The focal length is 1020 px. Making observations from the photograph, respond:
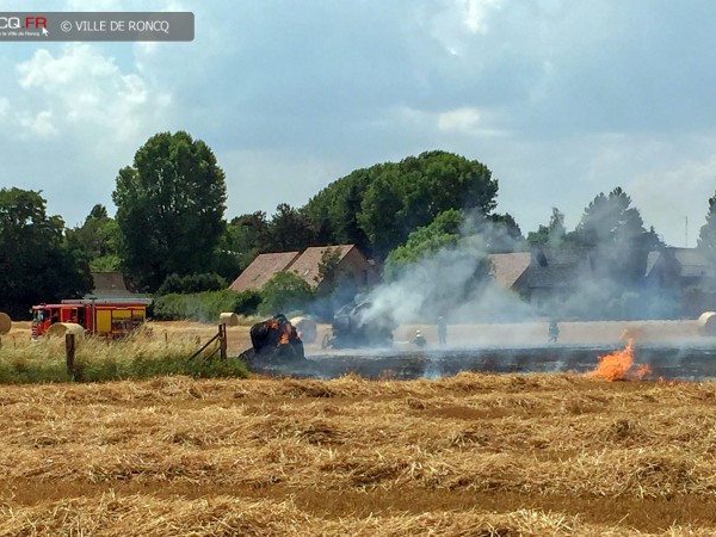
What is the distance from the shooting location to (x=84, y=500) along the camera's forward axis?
1088 centimetres

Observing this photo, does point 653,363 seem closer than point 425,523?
No

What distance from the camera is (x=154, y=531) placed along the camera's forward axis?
9722mm

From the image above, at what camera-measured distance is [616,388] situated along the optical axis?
24.4m

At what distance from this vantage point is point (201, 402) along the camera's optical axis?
73.7 ft

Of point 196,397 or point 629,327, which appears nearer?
point 196,397

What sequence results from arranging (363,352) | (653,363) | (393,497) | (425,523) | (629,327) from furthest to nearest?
(629,327) > (363,352) > (653,363) > (393,497) > (425,523)

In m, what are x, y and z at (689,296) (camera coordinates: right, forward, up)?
(23.09, 71.35, -1.96)

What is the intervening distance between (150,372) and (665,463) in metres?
18.7

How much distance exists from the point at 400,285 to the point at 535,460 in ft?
162

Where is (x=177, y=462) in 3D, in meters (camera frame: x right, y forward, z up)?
(-2.39, 13.41, -2.56)

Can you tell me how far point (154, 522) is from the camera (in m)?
9.90

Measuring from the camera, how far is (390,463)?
13007 mm

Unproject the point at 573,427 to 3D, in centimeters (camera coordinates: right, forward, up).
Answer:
(335, 1589, -248)

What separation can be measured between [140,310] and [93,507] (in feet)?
109

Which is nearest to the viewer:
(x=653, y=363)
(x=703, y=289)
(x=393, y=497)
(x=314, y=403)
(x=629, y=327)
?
(x=393, y=497)

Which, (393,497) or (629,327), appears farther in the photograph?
(629,327)

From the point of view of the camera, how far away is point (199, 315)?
3015 inches

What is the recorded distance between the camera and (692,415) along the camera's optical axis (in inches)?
658

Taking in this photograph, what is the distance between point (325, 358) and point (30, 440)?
1060 inches

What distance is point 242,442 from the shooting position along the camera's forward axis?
49.2 ft

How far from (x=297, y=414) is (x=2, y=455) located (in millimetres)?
5245

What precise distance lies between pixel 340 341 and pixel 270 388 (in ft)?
82.8
